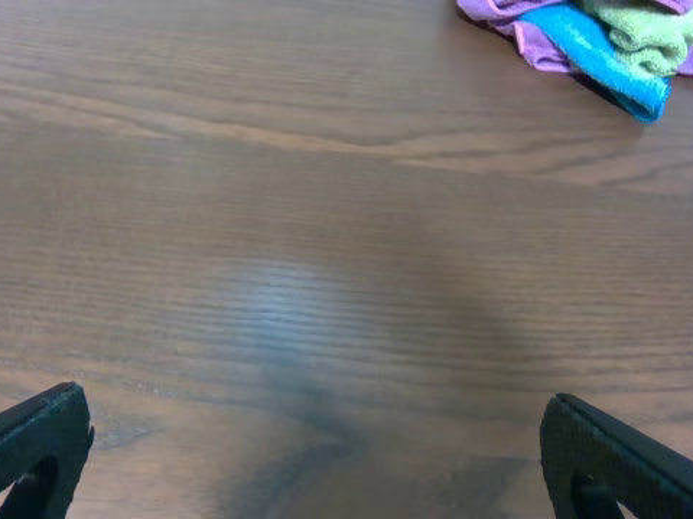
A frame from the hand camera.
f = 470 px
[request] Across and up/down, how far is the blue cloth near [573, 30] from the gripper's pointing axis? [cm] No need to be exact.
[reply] 21 cm to the right / 8 cm up
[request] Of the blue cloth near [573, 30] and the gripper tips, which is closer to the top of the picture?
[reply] the blue cloth near [573, 30]
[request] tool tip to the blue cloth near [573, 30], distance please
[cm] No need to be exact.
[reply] 41 cm
